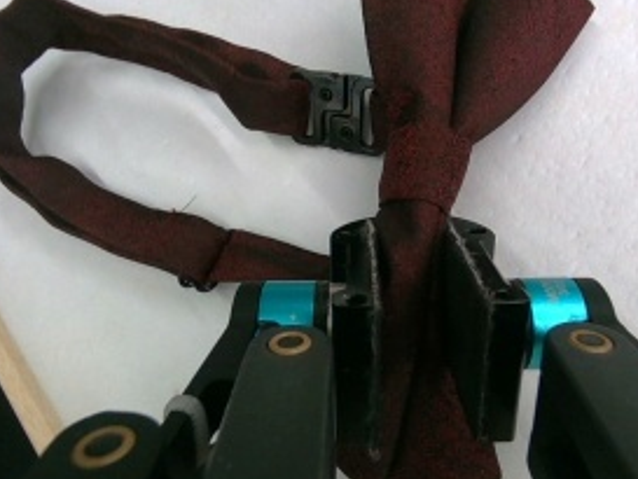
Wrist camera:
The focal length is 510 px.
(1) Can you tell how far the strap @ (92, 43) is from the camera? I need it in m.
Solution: 0.155
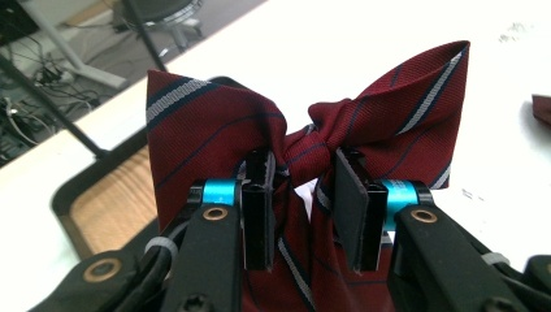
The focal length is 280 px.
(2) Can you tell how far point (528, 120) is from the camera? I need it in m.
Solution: 0.250
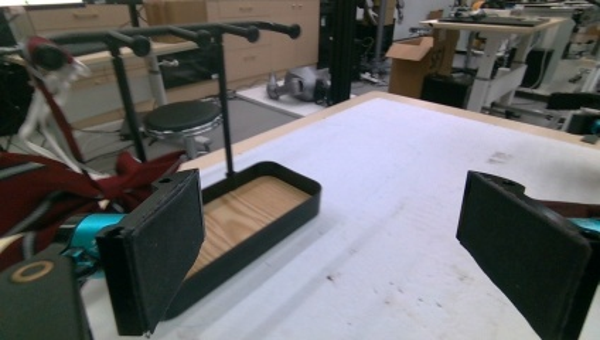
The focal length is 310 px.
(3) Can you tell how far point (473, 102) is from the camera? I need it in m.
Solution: 1.917
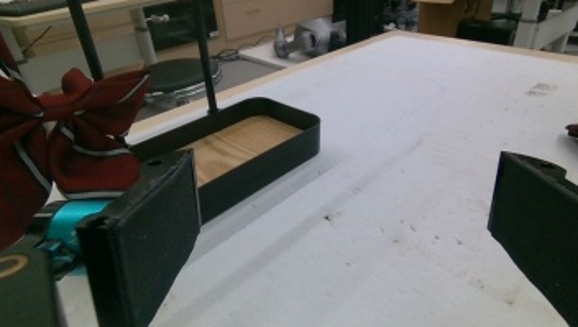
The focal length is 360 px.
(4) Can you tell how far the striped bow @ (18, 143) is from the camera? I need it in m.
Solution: 0.205
